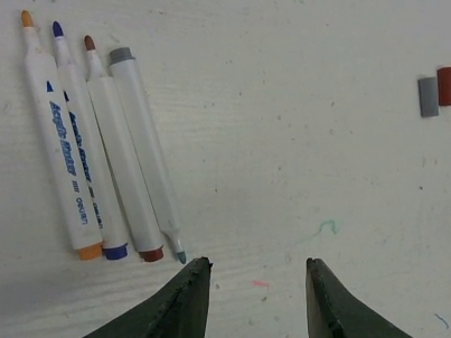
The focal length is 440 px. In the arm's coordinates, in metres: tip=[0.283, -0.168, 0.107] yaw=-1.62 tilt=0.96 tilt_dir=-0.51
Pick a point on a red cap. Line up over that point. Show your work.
Red cap: pixel (152, 255)
Going straight down, the gripper lands at: (174, 235)
Error right in the image ≈ -0.011 m
Error up in the image ≈ -0.010 m
Image right, in the arm's axes = (cos(yaw), sin(yaw)) = (cos(-1.62), sin(-1.62)) = (-0.049, -0.999)
Image up, in the arm's axes = (-sin(yaw), cos(yaw)) = (0.999, -0.049)
Move = error right * image right + error up * image up = -0.011 * (-0.049, -0.999) + (-0.010) * (0.999, -0.049) = (-0.009, 0.011) m
Target = tip + move = (0.283, -0.168) + (-0.009, 0.011) = (0.274, -0.157) m
Distance to move = sqrt((-0.009)^2 + 0.011^2) = 0.014 m
Lined up to begin with (within 0.02 m)? 0.014 < 0.02, so yes
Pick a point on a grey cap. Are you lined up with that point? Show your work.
Grey cap: pixel (120, 54)
Going straight down, the gripper lands at: (174, 235)
Error right in the image ≈ -0.026 m
Error up in the image ≈ 0.089 m
Image right, in the arm's axes = (cos(yaw), sin(yaw)) = (cos(-1.62), sin(-1.62)) = (-0.049, -0.999)
Image up, in the arm's axes = (-sin(yaw), cos(yaw)) = (0.999, -0.049)
Move = error right * image right + error up * image up = -0.026 * (-0.049, -0.999) + 0.089 * (0.999, -0.049) = (0.090, 0.022) m
Target = tip + move = (0.283, -0.168) + (0.090, 0.022) = (0.373, -0.146) m
Distance to move = sqrt(0.090^2 + 0.022^2) = 0.093 m
Lined up (within 0.02 m)? 0.093 >= 0.02, so no
